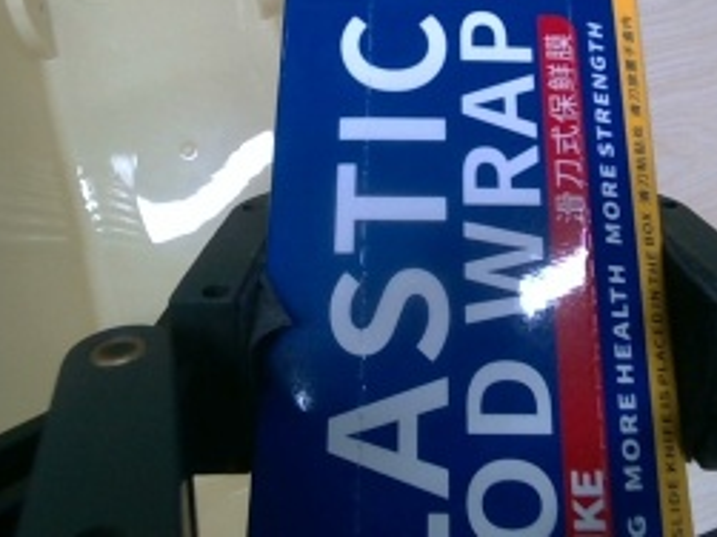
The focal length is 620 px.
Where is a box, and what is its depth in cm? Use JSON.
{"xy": [467, 415], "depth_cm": 7.8}
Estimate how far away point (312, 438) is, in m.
0.077
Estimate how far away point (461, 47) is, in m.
0.092
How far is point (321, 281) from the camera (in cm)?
8.2
